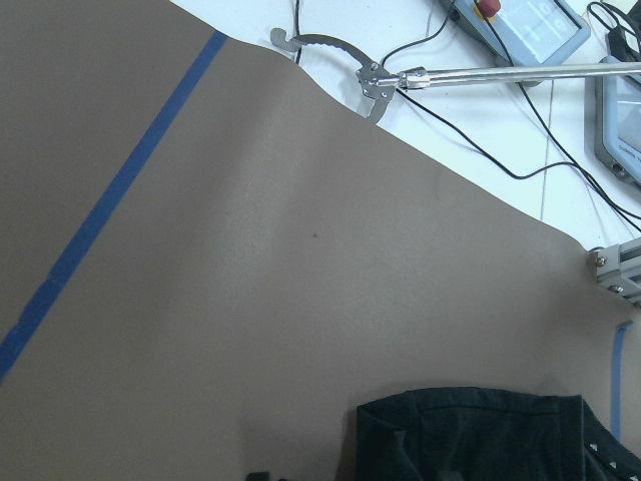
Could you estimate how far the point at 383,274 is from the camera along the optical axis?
1.064 feet

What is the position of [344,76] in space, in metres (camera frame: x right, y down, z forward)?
(0.026, -0.189, 0.529)

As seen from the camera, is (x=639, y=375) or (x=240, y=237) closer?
(x=240, y=237)

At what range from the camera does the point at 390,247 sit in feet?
1.099

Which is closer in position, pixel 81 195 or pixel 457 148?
pixel 81 195

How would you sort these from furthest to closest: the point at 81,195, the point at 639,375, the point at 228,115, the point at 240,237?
the point at 639,375
the point at 228,115
the point at 240,237
the point at 81,195

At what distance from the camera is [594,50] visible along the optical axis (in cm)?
79.9

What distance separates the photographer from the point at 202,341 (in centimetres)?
25.9

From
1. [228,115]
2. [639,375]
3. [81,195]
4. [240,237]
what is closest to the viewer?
[81,195]

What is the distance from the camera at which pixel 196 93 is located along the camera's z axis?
315mm

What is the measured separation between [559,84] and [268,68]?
0.552 meters

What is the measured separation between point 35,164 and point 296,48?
331 mm

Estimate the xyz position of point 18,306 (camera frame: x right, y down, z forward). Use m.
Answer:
(-0.149, 0.031, 0.229)

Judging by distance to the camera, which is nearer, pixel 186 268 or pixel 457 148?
pixel 186 268

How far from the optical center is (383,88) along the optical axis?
0.513 meters

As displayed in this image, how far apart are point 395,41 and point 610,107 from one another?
360 mm

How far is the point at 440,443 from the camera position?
287 mm

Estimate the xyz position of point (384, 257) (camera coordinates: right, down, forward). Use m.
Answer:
(0.045, 0.010, 0.330)

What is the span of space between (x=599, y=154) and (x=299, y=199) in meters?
0.560

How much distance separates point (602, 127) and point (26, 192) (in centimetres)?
72.7

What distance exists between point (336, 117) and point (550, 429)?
0.902 ft

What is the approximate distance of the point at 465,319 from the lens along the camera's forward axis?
1.113 feet

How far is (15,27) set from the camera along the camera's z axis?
11.05 inches
